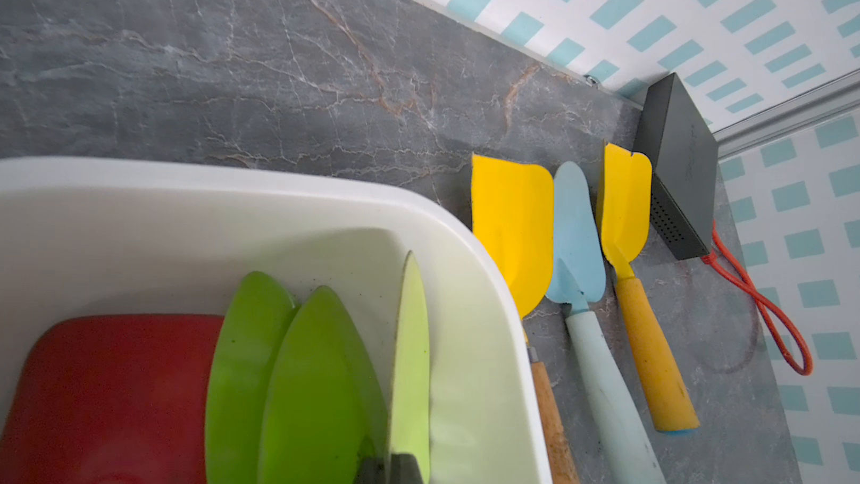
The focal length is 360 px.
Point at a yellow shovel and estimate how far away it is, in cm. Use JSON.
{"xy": [625, 192], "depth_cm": 28.3}
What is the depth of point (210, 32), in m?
0.155
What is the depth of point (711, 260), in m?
0.356
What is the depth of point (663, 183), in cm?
30.5
